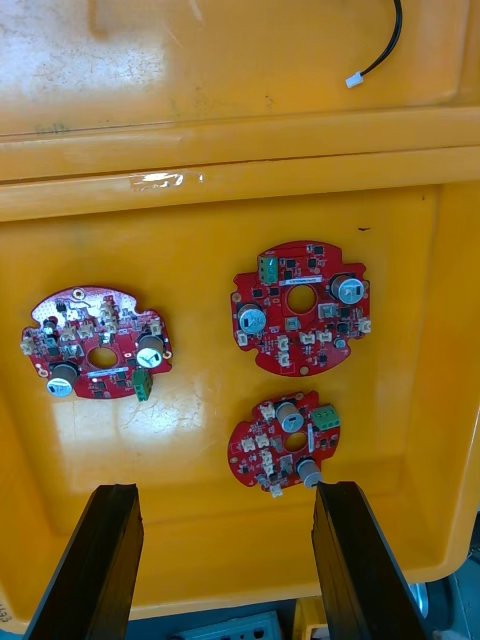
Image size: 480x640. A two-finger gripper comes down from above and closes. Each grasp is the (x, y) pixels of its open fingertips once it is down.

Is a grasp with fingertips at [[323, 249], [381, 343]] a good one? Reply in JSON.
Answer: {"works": true}

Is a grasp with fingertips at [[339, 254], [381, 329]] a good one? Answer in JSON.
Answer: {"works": true}

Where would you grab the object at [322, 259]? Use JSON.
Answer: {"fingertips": [[315, 377], [344, 257]]}

